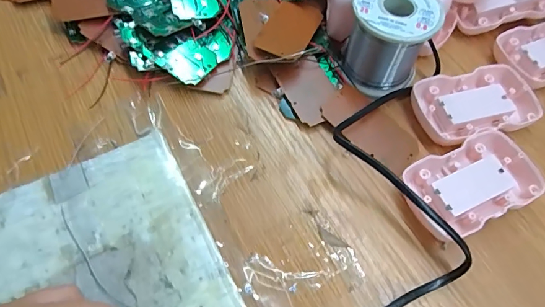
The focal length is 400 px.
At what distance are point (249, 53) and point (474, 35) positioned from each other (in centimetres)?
19.8

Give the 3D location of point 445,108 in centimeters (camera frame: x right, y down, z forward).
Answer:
(12.7, -3.3, 28.9)

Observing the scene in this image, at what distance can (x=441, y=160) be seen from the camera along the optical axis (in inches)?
10.80

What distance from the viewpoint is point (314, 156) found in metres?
0.283

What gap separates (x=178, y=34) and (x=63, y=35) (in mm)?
102

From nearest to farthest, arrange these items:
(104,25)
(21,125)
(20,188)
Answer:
1. (20,188)
2. (21,125)
3. (104,25)

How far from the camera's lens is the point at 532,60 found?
314mm

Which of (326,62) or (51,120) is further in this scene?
(326,62)

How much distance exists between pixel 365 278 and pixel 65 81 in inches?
10.21

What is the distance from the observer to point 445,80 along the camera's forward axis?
301 mm

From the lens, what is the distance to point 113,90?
0.302m

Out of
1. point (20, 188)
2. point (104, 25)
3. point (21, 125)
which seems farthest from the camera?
point (104, 25)

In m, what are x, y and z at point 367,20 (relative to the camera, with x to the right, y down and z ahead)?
(0.064, -0.090, 0.266)

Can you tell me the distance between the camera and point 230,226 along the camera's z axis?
25.5 cm

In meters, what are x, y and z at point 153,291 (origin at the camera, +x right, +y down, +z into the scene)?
(-0.068, 0.079, 0.230)

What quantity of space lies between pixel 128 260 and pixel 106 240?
19 mm

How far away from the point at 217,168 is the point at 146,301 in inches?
3.69

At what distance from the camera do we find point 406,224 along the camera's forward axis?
0.264 m

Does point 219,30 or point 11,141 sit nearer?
point 11,141

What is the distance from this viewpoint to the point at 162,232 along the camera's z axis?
24.6cm

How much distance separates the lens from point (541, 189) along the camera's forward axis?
0.258 meters

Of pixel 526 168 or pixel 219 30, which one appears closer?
pixel 526 168

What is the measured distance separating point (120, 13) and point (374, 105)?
0.212 m
